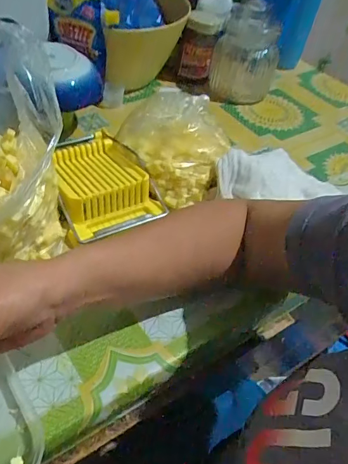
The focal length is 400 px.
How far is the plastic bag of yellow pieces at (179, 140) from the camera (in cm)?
51.8
